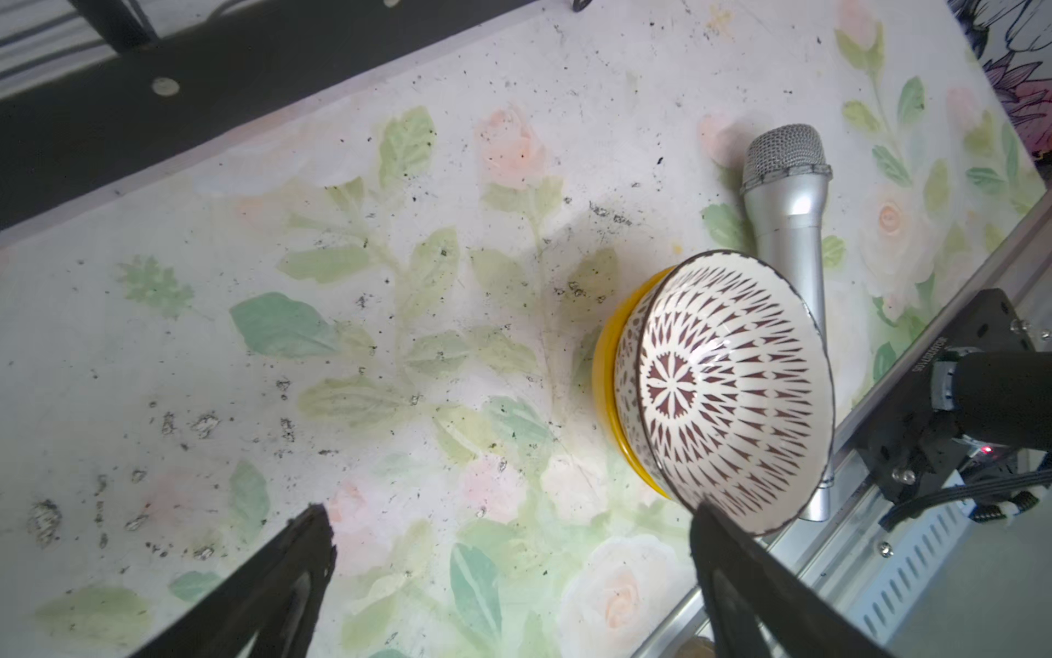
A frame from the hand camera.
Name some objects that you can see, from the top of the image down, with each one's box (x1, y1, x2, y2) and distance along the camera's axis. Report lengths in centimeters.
- silver microphone: [741, 124, 833, 521]; 22.8 cm
- brown patterned white bowl: [615, 251, 834, 535]; 20.7 cm
- yellow bowl: [592, 268, 673, 498]; 17.4 cm

